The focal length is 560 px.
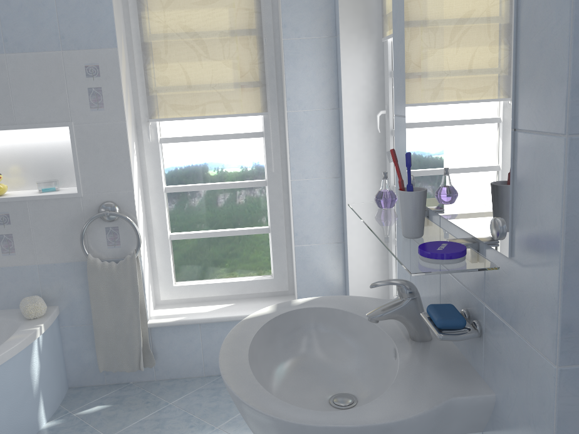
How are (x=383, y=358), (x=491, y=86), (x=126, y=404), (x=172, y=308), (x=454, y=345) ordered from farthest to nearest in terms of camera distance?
(x=172, y=308), (x=126, y=404), (x=383, y=358), (x=454, y=345), (x=491, y=86)

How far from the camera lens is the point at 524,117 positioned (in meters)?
0.84

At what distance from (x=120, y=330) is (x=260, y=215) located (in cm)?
91

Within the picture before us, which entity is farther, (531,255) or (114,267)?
(114,267)

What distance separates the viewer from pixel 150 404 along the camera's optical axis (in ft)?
8.75

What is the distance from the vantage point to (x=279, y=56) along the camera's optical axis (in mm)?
2794

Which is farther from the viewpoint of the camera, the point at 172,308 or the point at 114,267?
the point at 172,308

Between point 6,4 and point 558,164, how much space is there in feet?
8.28

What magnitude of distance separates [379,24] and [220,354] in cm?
180

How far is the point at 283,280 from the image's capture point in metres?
3.02

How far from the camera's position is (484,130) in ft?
3.22

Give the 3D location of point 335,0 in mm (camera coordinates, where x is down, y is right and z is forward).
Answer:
(-995, 211, 2536)

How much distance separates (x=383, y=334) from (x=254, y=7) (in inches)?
75.7

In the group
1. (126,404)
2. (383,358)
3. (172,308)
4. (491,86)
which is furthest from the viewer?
(172,308)

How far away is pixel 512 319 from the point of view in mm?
938

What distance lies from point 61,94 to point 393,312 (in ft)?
6.59

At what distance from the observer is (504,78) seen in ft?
2.92

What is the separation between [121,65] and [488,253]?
2101mm

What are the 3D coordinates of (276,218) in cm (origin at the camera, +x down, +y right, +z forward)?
(1, -7, 295)

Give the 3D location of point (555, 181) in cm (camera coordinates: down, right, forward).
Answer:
(-5, 37, 77)

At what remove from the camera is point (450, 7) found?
43.4 inches

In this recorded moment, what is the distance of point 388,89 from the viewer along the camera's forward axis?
2.45 m

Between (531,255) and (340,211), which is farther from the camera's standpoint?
(340,211)
